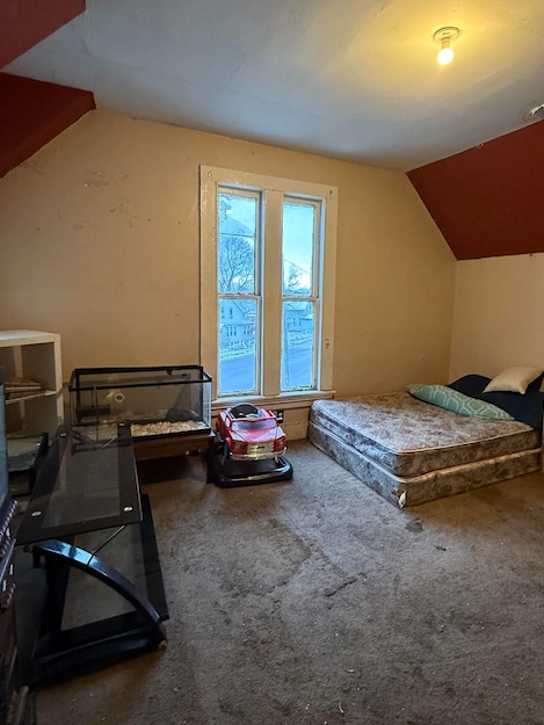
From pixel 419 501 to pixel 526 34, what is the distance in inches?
94.8

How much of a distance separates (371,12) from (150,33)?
3.17 feet

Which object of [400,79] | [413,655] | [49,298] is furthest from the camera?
[49,298]

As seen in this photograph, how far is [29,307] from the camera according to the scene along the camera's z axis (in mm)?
2589

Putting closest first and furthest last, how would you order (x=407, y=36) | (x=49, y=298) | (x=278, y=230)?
(x=407, y=36), (x=49, y=298), (x=278, y=230)

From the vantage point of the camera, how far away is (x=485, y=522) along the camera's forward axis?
2.20 m

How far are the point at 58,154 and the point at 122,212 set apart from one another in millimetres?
488

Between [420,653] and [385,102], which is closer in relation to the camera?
[420,653]

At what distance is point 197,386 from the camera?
2.95 meters

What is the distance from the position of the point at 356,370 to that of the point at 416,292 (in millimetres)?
1008

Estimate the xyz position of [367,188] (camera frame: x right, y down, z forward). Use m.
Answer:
(0.86, -1.57, 3.46)

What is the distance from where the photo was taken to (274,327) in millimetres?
3298

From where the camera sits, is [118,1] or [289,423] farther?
[289,423]

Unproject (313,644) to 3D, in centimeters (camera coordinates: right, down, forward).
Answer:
(15, 100, 145)

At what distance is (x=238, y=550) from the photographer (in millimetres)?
1983

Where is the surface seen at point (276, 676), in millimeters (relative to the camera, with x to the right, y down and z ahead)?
(19, 1013, 1327)

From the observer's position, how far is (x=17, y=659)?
1.35m

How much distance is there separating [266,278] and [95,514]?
2168 mm

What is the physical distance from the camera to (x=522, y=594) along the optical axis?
1658 millimetres

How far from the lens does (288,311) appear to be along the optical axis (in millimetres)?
3434

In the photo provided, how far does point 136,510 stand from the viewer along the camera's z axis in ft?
5.05

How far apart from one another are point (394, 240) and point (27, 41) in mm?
3015

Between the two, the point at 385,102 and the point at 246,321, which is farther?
the point at 246,321
